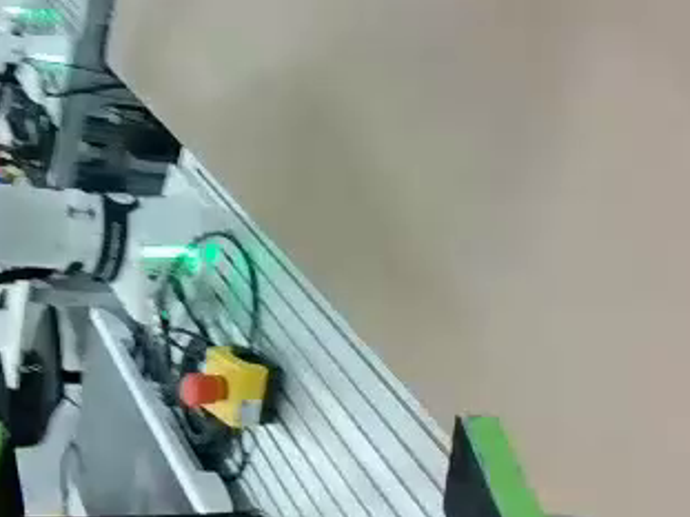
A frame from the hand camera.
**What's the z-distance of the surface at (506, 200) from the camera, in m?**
approximately 0.437m

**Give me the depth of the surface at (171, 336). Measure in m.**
approximately 1.108m

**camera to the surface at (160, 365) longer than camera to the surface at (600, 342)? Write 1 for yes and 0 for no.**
1

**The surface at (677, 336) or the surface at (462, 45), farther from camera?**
the surface at (462, 45)

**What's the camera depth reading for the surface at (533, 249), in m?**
approximately 0.418m

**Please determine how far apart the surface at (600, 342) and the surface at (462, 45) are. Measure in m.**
approximately 0.201m

